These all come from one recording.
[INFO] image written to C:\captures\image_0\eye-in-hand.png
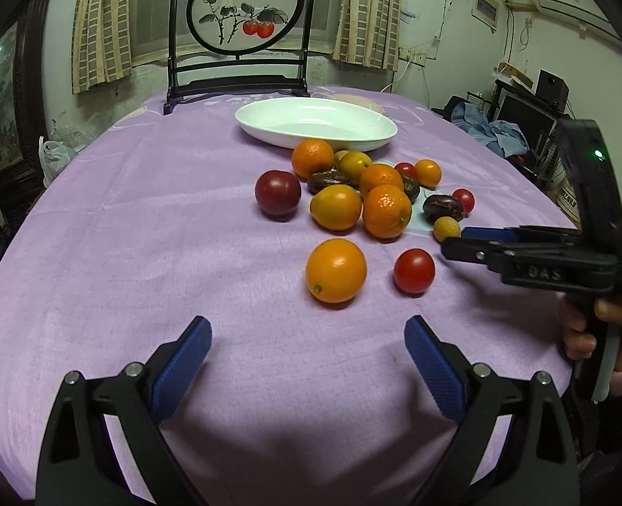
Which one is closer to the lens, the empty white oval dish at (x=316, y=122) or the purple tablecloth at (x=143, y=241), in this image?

The purple tablecloth

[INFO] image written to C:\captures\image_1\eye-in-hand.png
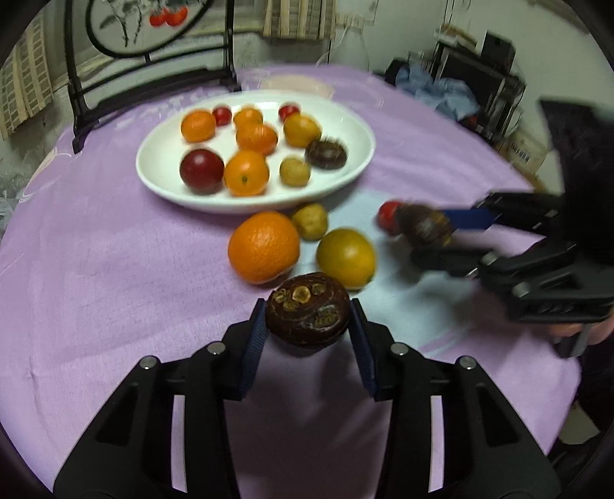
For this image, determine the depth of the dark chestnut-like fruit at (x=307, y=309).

104 mm

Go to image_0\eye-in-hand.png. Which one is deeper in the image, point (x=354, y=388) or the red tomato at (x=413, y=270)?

The red tomato at (x=413, y=270)

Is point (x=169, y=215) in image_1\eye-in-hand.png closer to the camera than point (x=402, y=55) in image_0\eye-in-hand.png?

Yes

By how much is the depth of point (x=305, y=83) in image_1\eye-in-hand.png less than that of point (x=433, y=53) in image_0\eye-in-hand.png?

579 mm

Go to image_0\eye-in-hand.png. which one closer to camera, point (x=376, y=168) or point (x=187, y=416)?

Point (x=187, y=416)

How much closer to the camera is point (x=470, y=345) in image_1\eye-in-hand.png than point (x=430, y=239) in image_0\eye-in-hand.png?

78 mm

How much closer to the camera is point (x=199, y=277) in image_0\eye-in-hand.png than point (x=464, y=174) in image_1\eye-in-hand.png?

122 mm

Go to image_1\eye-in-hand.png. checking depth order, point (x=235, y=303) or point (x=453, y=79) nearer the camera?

Point (x=235, y=303)

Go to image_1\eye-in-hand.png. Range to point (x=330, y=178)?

213 mm

